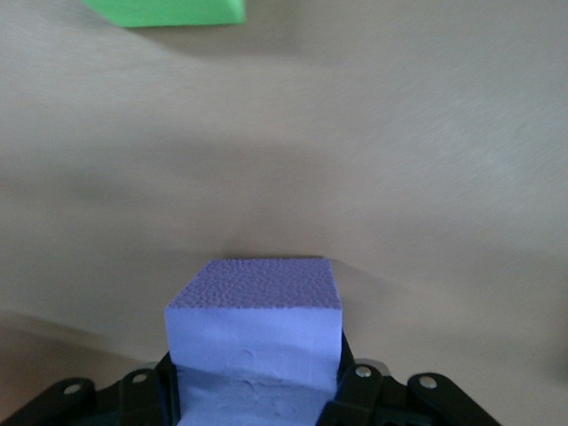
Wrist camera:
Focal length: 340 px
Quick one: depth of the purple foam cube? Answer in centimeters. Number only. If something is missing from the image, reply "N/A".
11.0
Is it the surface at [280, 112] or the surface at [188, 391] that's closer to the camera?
surface at [188, 391]
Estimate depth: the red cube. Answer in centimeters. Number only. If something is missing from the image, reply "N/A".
N/A
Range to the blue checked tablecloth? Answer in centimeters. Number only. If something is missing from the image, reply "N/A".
N/A
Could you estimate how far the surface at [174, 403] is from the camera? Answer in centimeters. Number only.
11.8
